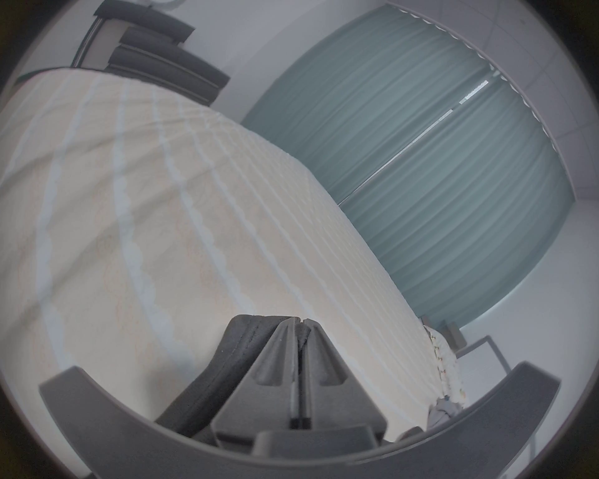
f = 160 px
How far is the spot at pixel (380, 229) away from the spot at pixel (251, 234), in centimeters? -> Around 130.8 centimeters
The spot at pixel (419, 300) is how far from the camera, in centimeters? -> Around 120.2 centimeters
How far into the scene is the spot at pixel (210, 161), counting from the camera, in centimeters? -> Around 25.0 centimeters
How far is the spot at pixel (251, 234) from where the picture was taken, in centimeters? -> Around 22.2 centimeters
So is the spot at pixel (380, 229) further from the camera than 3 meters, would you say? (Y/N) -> N
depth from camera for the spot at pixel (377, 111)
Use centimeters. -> Around 111.6 centimeters
